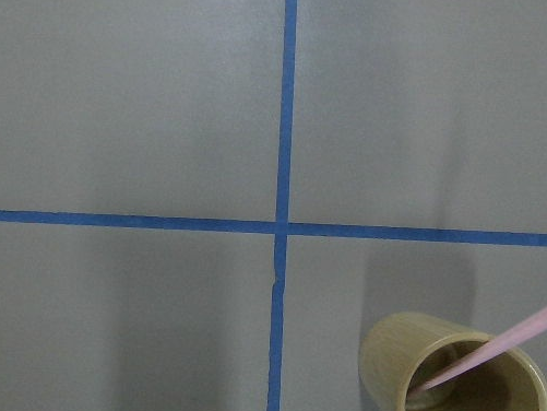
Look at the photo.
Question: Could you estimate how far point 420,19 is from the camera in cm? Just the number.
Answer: 42.9

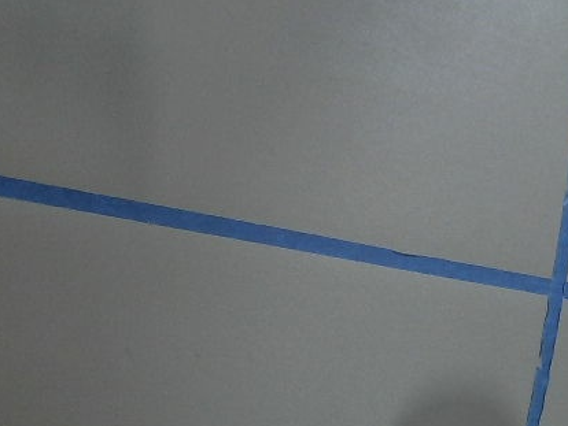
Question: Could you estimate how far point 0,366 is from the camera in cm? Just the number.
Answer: 30.6

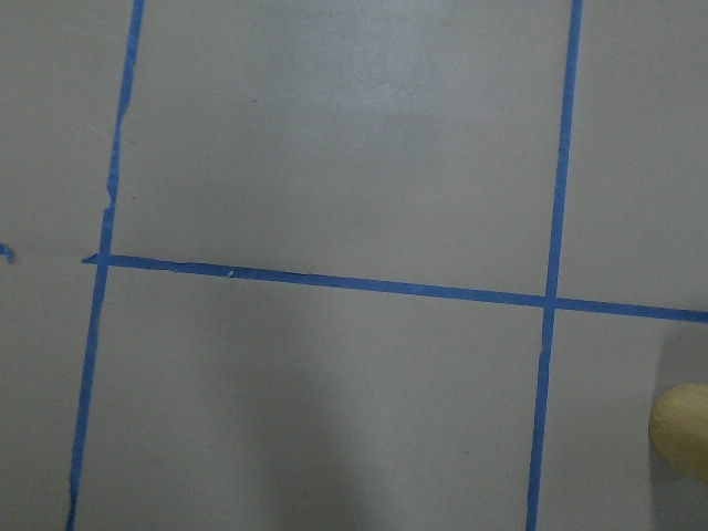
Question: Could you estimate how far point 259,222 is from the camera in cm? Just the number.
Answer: 45.5

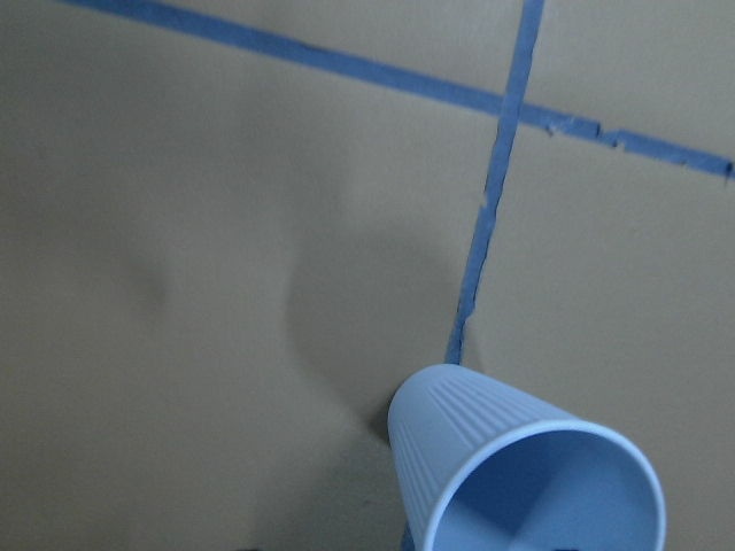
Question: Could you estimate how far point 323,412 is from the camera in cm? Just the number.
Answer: 25.9

